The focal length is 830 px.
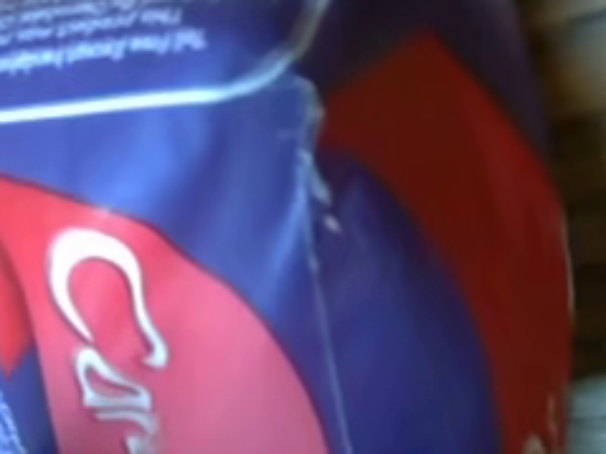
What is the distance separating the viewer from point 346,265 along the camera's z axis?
0.178ft

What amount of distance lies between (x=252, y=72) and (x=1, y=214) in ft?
0.073

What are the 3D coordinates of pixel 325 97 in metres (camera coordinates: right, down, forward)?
(0.001, -0.008, 0.054)

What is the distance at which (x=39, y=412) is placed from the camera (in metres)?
0.065

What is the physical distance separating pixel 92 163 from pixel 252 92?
1.3cm

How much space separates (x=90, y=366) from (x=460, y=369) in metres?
0.027

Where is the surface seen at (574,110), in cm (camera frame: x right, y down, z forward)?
(3.0, -1.3, 9.2)

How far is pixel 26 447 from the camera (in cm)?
6.7

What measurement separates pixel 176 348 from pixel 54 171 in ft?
0.050

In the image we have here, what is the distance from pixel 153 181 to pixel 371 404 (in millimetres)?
21

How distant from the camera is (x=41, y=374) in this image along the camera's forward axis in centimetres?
6.3

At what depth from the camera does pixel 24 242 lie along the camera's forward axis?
6.0 cm

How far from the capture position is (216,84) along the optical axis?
53 mm

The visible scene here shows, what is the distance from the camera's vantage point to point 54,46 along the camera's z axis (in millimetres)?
60

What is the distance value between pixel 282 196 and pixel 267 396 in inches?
0.56

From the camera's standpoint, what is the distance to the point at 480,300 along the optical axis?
6.2 centimetres

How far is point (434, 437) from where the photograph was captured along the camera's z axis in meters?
0.059

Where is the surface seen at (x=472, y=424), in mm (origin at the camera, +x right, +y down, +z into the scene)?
(12, 15, 61)
